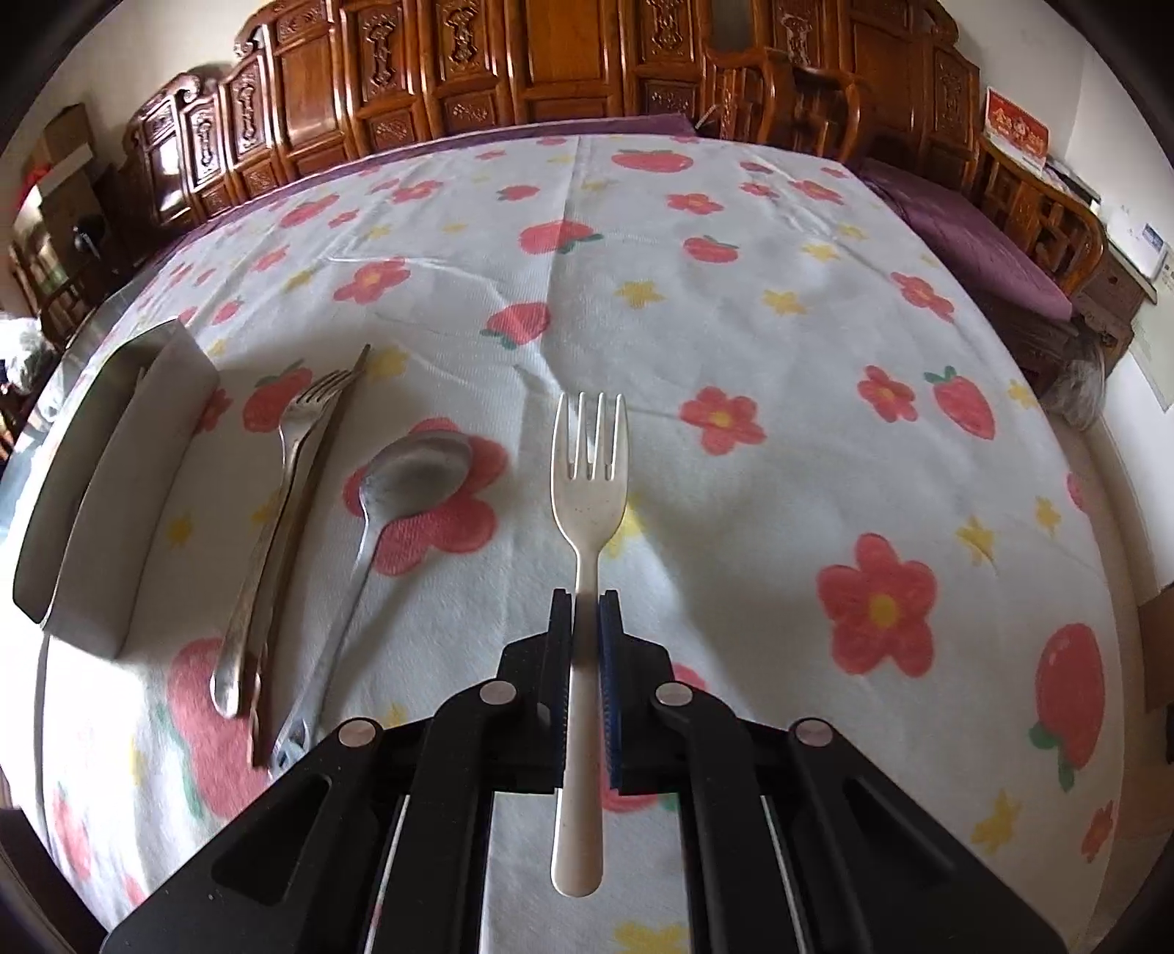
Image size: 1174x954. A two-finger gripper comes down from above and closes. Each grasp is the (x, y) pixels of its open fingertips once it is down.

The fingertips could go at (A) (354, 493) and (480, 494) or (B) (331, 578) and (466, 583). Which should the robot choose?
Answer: A

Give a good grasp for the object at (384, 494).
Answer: [[340, 471], [504, 504]]

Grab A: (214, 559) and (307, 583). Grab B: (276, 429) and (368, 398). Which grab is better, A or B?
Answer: B

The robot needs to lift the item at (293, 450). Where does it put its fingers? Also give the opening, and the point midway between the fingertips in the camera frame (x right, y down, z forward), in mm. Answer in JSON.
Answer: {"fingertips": [[272, 446], [343, 443]], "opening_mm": 47, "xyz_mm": [-130, -23, 181]}

